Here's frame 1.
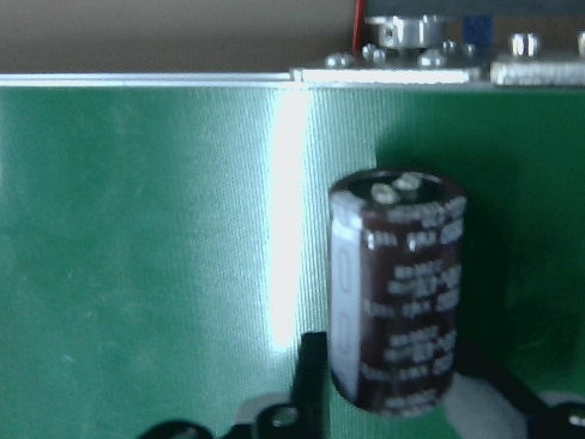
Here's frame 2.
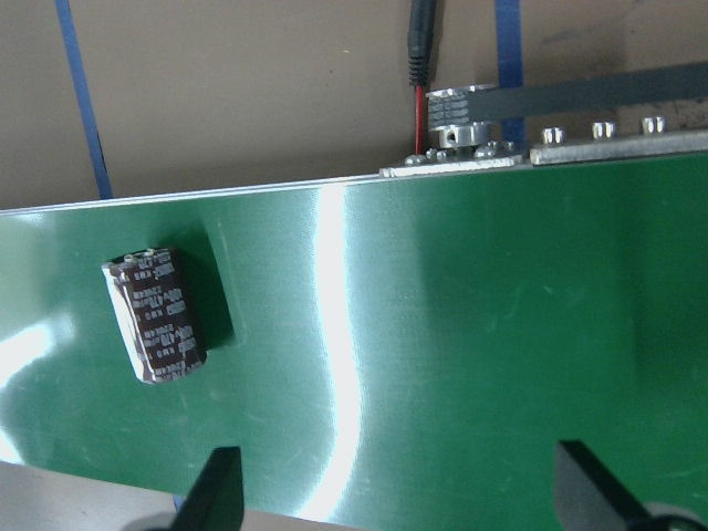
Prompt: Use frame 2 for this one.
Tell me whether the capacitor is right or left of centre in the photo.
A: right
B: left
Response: B

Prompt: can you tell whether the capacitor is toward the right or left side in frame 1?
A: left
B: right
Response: B

